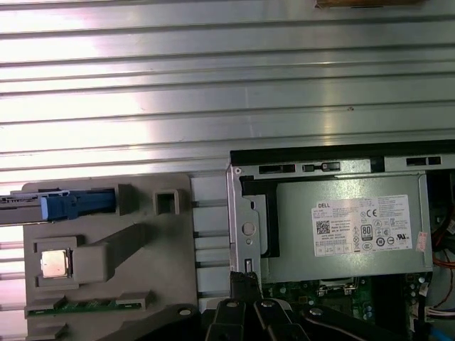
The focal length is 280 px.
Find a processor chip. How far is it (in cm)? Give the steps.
Location: (54, 263)
Opposite edges: (40, 263), (68, 263)
Apparent span = 68 - 40 = 28 px
Real span ≈ 3.3 cm
Depth = focal length × real span / apparent span = 280 × 3.3 / 28 = 33.0 cm
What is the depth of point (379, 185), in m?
0.216
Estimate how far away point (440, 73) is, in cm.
38.3
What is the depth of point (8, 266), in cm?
36.2
